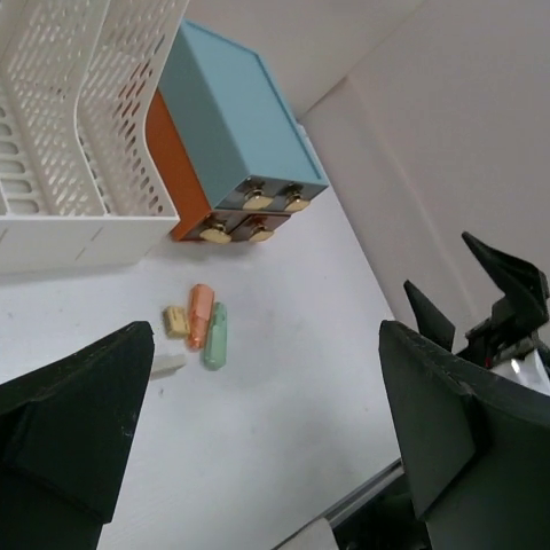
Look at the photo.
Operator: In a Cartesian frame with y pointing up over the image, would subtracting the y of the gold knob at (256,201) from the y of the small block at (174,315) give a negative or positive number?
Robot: Negative.
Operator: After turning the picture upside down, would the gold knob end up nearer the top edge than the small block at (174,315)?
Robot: No.
